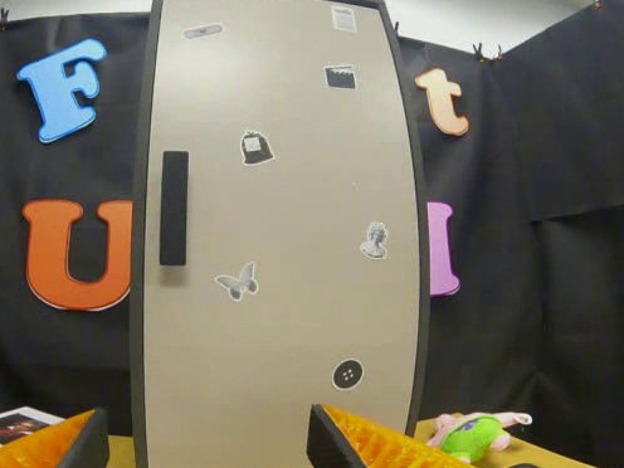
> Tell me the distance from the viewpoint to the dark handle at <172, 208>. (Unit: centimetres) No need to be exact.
Around 43 centimetres.
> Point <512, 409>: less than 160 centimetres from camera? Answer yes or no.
Yes.
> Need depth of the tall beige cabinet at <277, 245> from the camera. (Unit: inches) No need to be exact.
Around 19 inches.
